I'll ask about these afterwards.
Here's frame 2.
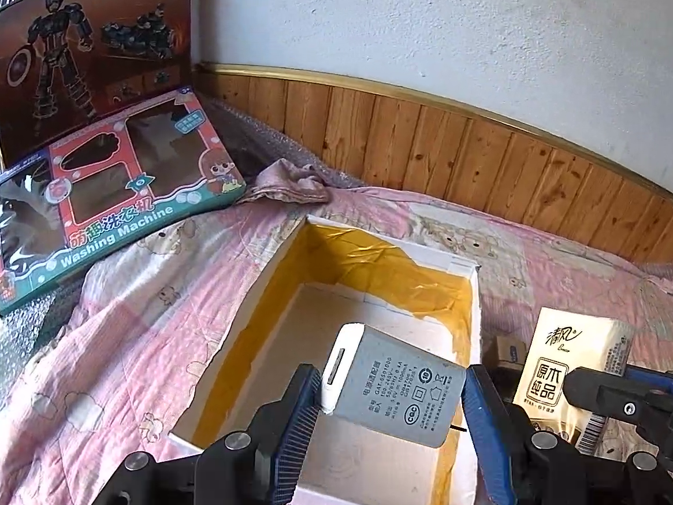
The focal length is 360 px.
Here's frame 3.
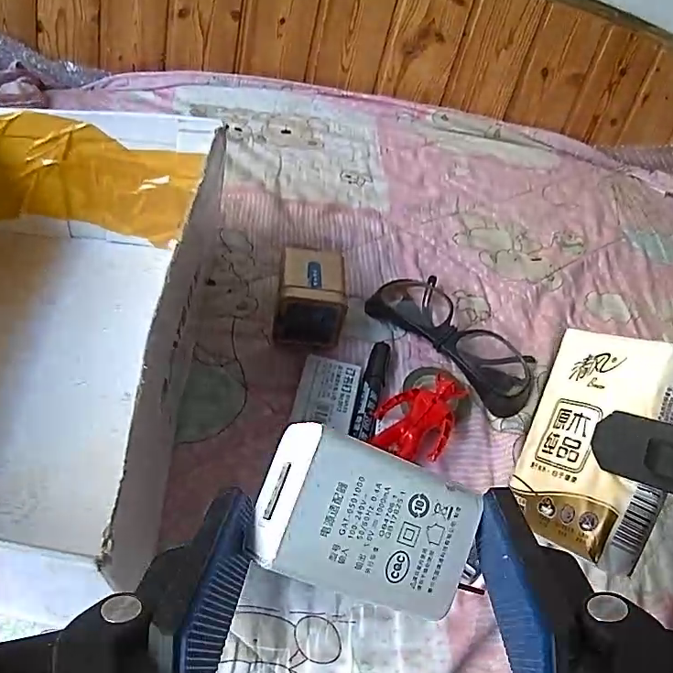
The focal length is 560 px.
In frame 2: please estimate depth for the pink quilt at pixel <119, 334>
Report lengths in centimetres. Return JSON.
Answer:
{"estimate_cm": 36}
